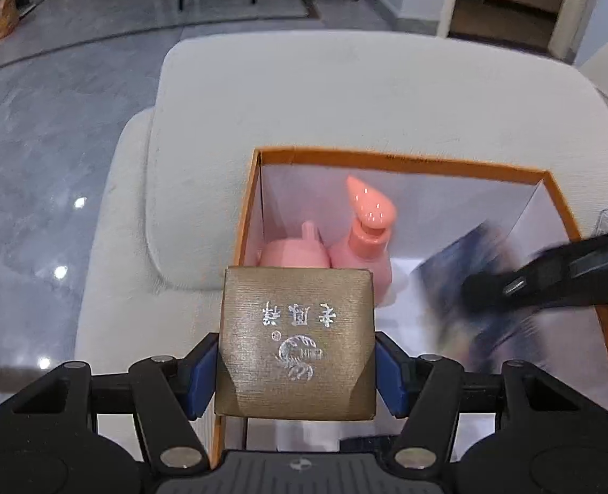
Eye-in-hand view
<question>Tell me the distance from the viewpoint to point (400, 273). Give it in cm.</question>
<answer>33cm.</answer>
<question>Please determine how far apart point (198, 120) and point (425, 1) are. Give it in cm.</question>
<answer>153cm.</answer>
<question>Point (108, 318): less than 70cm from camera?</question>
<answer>Yes.</answer>
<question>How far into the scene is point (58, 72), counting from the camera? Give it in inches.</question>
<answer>52in.</answer>
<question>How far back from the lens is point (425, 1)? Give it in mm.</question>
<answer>1417mm.</answer>
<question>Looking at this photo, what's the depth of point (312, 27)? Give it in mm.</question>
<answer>1521mm.</answer>
